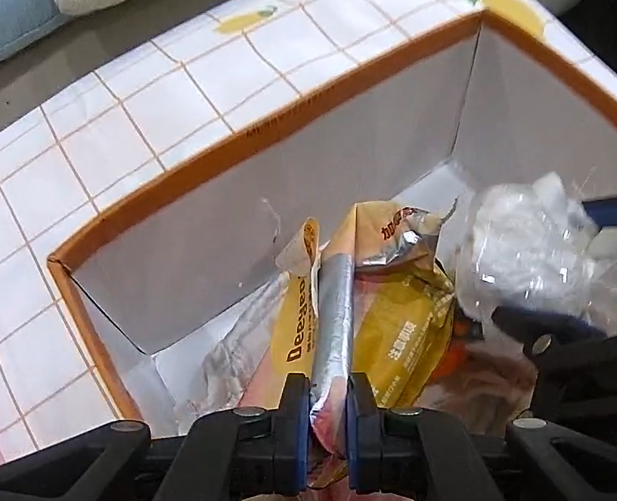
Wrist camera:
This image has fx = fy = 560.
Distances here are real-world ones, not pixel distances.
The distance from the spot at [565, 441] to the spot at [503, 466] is 12 mm.
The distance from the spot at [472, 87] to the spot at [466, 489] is 236 mm.
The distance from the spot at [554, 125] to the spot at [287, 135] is 123 mm.
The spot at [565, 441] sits 85 mm from the camera.
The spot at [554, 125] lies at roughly 237 mm from the camera.
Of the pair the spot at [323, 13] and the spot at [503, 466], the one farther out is the spot at [323, 13].
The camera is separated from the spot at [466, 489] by 73 mm.
